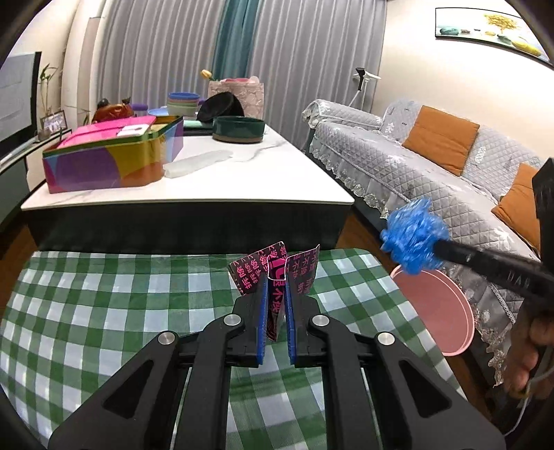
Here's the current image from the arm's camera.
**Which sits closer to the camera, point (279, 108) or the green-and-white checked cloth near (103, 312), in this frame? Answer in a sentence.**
From the camera's viewpoint, the closer of point (279, 108) and the green-and-white checked cloth near (103, 312) is the green-and-white checked cloth near (103, 312).

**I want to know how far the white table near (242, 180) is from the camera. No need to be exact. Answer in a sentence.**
Looking through the camera, the white table near (242, 180) is about 12 inches away.

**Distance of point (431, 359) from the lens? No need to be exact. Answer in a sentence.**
The distance between the camera and point (431, 359) comes out to 8 inches.

